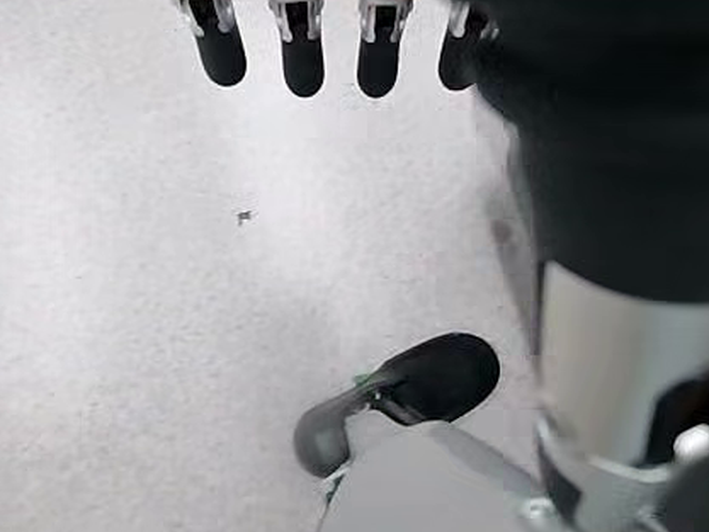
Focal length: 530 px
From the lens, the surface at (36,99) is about 0.54m away.
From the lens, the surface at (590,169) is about 0.06m away.
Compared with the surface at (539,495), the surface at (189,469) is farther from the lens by 0.28m.
